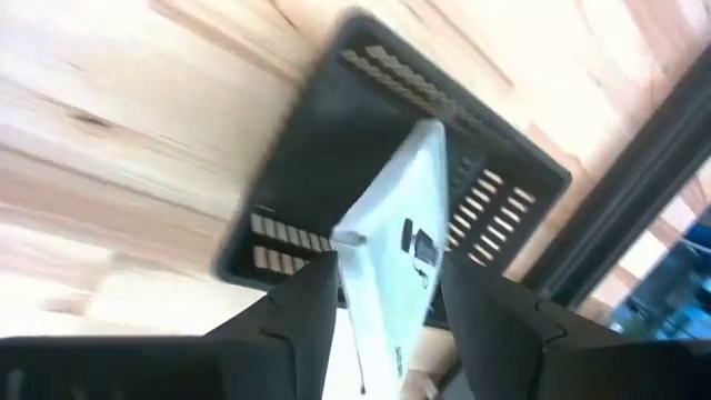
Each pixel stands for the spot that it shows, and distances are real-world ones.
Measured point to point, the spot at pixel (212, 50) and the spot at pixel (451, 146) are 5.5 in apart.
Measured point to point, the spot at pixel (22, 43) and the spot at pixel (291, 221) are 5.3 in apart.
Measured point to point, the spot at pixel (607, 148) and the spot at pixel (544, 265) are 4.3 in apart.
